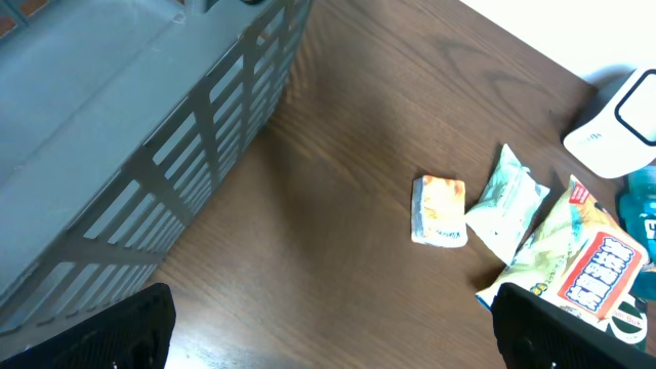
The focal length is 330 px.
Compute the distance along the gripper's forward axis from the finger tips to the yellow snack bag seen at x=579, y=260. (Unit: inches) Answer: 8.1
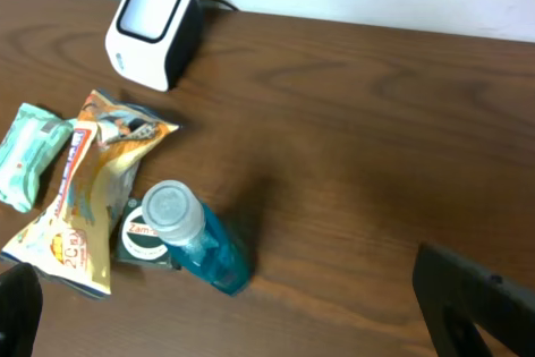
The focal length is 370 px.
Compute the distance along the gripper's forward axis from the finger tips to the pale green pouch. (Unit: inches) Answer: 11.0
